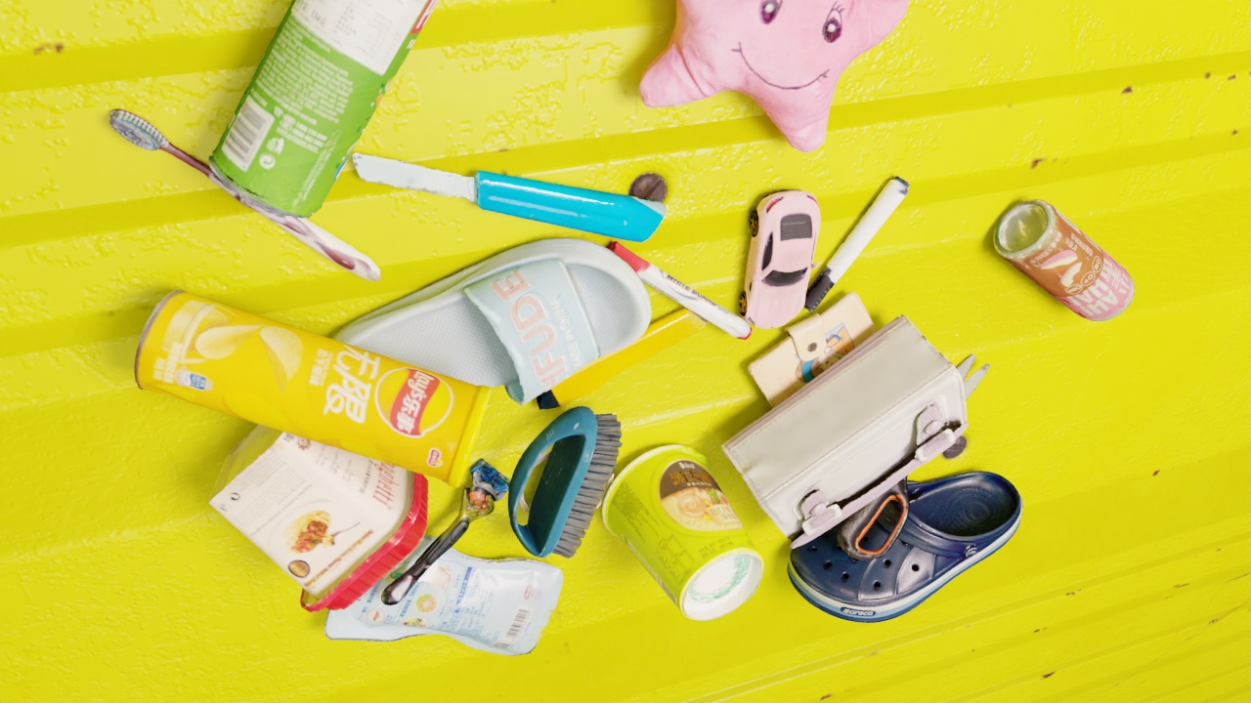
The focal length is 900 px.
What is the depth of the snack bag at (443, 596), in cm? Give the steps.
Edges: (329, 611), (543, 631)
Real size across the view ≈ 19.0 cm
Size in pixels = √((543 − 329)² + (631 − 611)²) = 215 px
Distance from the camera = focal length × real size ÷ size in pixels = 900 × 19.0 ÷ 215 = 79.5 cm
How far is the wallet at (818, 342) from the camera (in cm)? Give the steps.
Edges: (756, 385), (864, 307)
Real size across the view ≈ 11.7 cm
Size in pixels = √((864 − 756)² + (385 − 307)²) = 133 px
Distance from the camera = focal length × real size ÷ size in pixels = 900 × 11.7 ÷ 133 = 79.2 cm
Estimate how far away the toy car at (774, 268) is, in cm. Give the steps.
Edges: (788, 190), (771, 328)
Real size across the view ≈ 11.2 cm
Size in pixels = √((788 − 771)² + (328 − 190)²) = 139 px
Distance from the camera = focal length × real size ÷ size in pixels = 900 × 11.2 ÷ 139 = 72.5 cm
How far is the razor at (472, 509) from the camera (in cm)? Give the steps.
Edges: (496, 469), (386, 605)
Real size across the view ≈ 14.5 cm
Size in pixels = √((496 − 386)² + (605 − 469)²) = 175 px
Distance from the camera = focal length × real size ÷ size in pixels = 900 × 14.5 ÷ 175 = 74.6 cm
